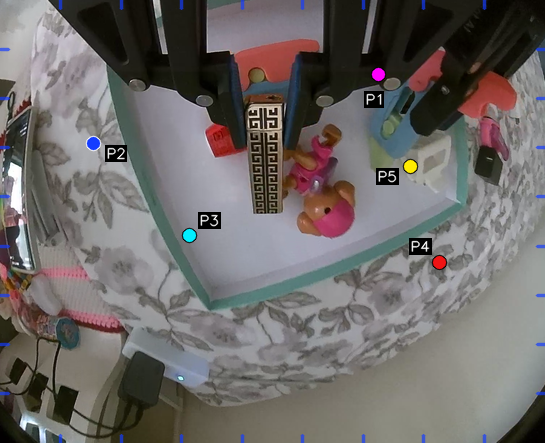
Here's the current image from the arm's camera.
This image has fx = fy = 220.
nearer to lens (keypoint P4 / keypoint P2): keypoint P2
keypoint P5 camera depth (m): 0.168
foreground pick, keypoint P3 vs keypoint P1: keypoint P1
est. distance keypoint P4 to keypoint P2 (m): 0.431
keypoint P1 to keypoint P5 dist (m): 0.136
